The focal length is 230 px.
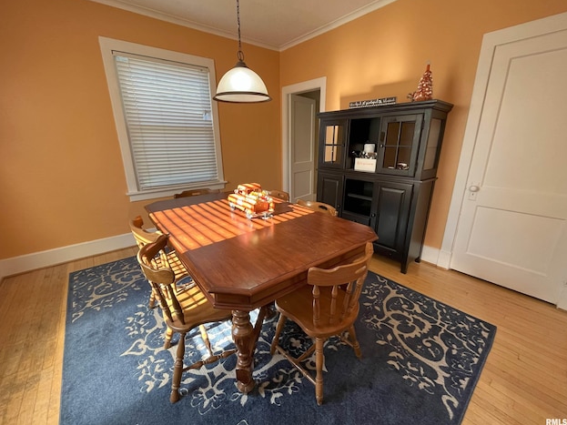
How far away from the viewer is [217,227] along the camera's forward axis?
1.63 meters

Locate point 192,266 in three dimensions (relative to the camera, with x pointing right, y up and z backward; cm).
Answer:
(-45, -26, -116)

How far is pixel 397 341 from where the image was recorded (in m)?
1.66

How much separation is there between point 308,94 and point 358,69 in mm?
1671

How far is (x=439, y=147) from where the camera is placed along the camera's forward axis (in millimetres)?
2405

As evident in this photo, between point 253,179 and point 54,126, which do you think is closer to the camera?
point 54,126

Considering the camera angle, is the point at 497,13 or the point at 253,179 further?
the point at 253,179

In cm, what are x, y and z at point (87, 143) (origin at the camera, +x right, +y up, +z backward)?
(-216, 77, -259)

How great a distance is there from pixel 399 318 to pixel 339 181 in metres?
1.60

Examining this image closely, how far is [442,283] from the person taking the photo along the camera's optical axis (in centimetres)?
233

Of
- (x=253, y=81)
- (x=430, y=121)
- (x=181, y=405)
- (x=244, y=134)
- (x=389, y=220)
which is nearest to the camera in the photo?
(x=181, y=405)

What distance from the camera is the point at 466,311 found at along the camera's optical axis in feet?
6.38

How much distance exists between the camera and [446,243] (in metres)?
2.53

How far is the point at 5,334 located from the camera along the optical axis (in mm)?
1716

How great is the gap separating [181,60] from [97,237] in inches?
95.2

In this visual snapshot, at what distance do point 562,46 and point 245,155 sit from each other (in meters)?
3.42

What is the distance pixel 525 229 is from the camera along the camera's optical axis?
2042 millimetres

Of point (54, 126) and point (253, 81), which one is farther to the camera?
point (54, 126)

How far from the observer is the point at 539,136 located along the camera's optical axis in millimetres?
1885

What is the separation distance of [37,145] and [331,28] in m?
3.62

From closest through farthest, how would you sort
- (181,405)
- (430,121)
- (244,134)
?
1. (181,405)
2. (430,121)
3. (244,134)

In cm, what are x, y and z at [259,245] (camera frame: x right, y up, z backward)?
(-14, -19, -135)

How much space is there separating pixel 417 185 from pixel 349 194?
0.79m
